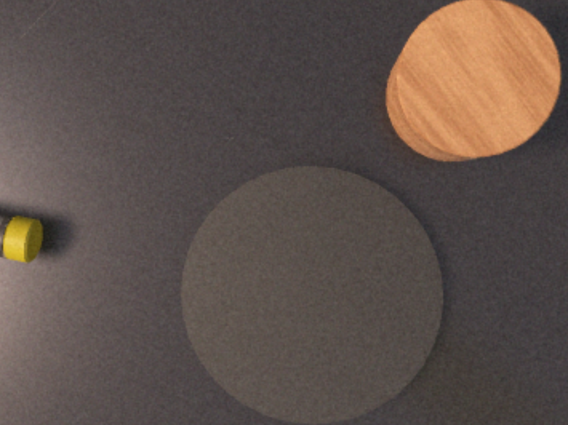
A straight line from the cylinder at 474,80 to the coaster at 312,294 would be 0.102 m long.
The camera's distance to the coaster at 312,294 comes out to 0.313 m.
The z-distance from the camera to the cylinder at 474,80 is 0.264 m.
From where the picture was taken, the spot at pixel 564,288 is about 0.313 m away.
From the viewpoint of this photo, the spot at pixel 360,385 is 0.314 m away.
